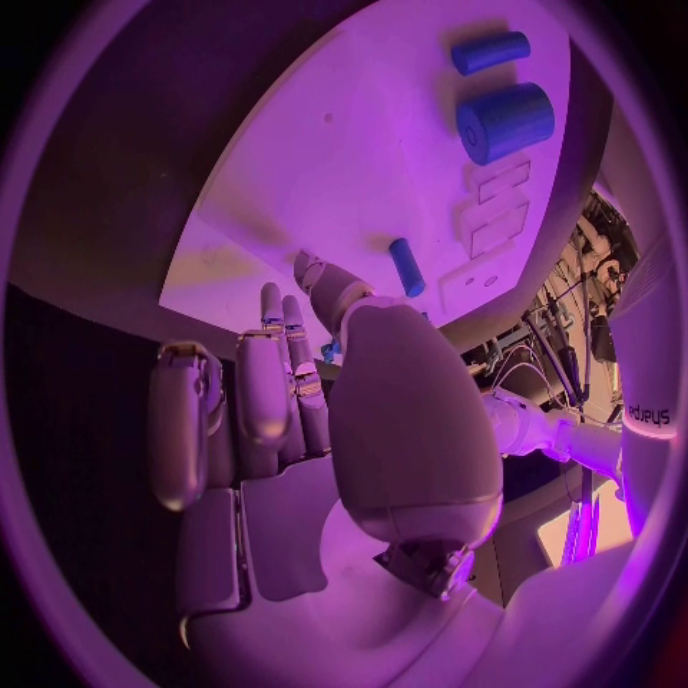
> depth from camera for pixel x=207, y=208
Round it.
10 centimeters.
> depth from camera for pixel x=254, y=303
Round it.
19 centimeters.
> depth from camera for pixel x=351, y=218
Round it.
13 centimeters.
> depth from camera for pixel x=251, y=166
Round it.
9 centimeters.
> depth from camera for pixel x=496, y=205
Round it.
12 centimeters.
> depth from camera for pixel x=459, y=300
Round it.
27 centimeters.
